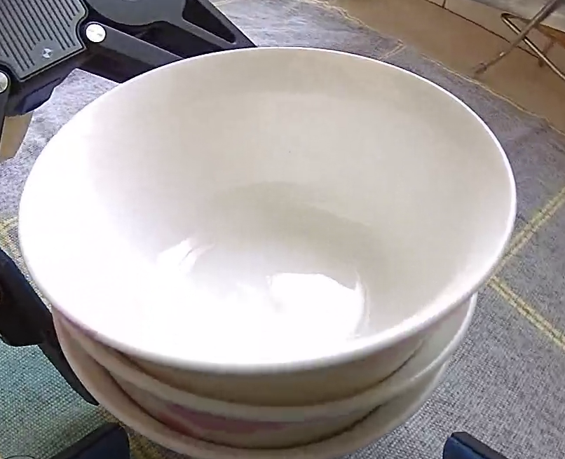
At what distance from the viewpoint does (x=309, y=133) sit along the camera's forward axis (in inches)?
5.76

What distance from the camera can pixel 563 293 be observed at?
21.8 cm

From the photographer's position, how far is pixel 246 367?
0.076m

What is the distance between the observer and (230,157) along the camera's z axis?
0.486 ft

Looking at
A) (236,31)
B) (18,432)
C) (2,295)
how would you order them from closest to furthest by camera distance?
(2,295), (18,432), (236,31)

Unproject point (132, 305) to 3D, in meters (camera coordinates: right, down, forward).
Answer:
(-0.036, 0.018, 0.121)

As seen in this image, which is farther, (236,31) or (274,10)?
(274,10)

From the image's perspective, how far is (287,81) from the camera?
0.477 ft

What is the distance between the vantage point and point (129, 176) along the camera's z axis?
0.138 m

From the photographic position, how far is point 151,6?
17.4 cm

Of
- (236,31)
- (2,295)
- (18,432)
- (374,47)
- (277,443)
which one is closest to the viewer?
(277,443)

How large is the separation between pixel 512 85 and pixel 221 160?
299 millimetres

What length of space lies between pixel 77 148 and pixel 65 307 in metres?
0.057

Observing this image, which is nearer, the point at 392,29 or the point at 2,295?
the point at 2,295

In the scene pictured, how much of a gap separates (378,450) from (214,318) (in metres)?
0.075

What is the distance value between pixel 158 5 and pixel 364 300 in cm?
12.8

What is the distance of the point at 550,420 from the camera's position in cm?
17.1

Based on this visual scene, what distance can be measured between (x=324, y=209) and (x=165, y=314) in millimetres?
53

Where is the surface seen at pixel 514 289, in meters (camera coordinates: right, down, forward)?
(0.104, 0.024, 0.216)

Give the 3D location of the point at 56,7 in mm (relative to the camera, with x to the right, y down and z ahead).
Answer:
(-73, -75, 149)

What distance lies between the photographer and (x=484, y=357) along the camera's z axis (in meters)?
0.189

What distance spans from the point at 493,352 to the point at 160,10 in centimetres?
18.2
